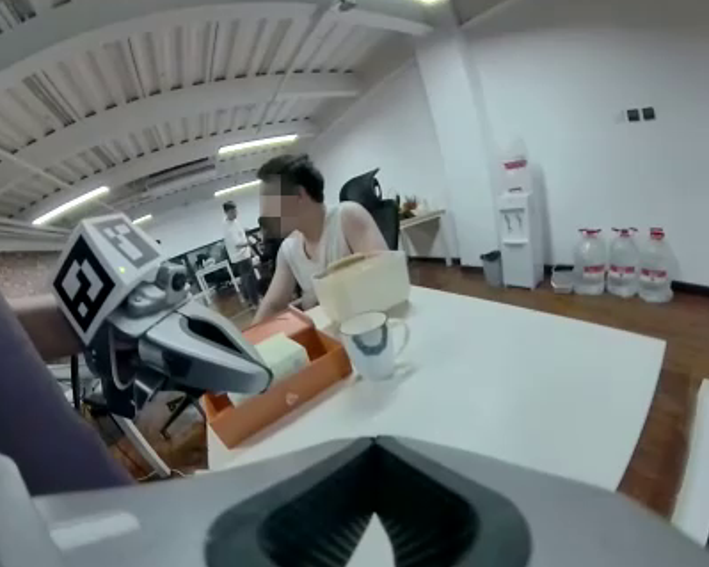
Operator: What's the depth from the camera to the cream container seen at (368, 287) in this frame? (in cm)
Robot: Around 58.5 centimeters.
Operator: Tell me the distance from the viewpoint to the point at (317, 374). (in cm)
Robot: It's about 41.1 centimeters away.
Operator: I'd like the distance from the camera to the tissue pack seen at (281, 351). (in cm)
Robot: That's 41.9 centimeters.
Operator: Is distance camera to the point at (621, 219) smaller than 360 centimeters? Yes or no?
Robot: Yes
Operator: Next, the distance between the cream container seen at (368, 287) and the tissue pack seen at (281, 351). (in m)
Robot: Roughly 0.244 meters.
